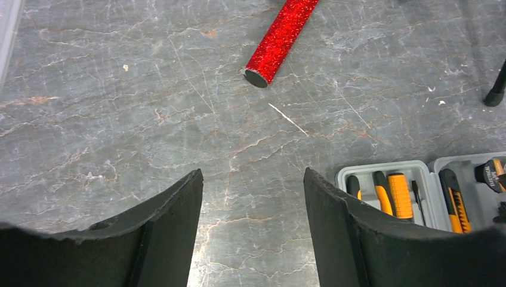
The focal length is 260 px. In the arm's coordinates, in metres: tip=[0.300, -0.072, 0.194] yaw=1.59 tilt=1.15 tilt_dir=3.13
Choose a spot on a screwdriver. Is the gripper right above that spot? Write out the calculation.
Screwdriver: at (350, 180)
Spot straight below the gripper: (244, 197)
Gap right in the image: about 0.128 m
Gap up in the image: about 0.020 m
Image right, in the arm's axes = (cos(yaw), sin(yaw)) = (cos(1.59), sin(1.59)) = (-0.019, 1.000)
Image up, in the arm's axes = (-sin(yaw), cos(yaw)) = (-1.000, -0.019)
Move = gap right * image right + gap up * image up = 0.128 * (-0.019, 1.000) + 0.020 * (-1.000, -0.019) = (-0.022, 0.128) m
Goal = tip + move = (0.300, -0.072) + (-0.022, 0.128) = (0.278, 0.056) m
Distance to move = sqrt((-0.022)^2 + 0.128^2) = 0.130 m
Lined up (within 0.02 m)? 0.130 >= 0.02, so no
